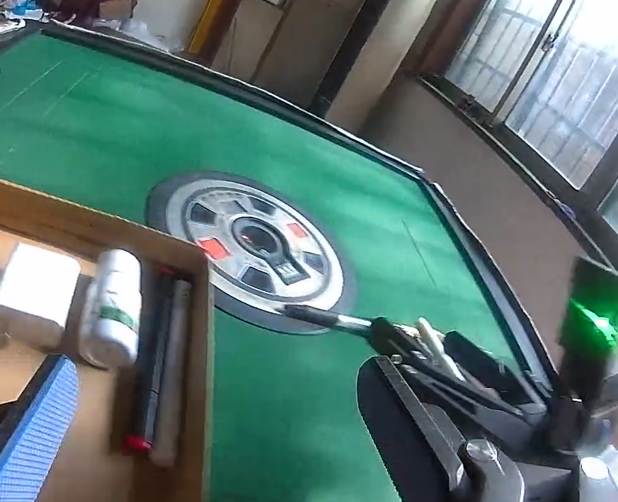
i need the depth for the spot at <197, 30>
I'd say 219.5 cm.
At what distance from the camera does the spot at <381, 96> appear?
229.5 cm, roughly.
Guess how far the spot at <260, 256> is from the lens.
I'd estimate 41.0 cm.
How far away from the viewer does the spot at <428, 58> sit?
217.3 cm or so.
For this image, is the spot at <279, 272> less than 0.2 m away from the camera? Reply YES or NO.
NO
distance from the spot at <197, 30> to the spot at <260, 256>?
They're about 225.3 cm apart.
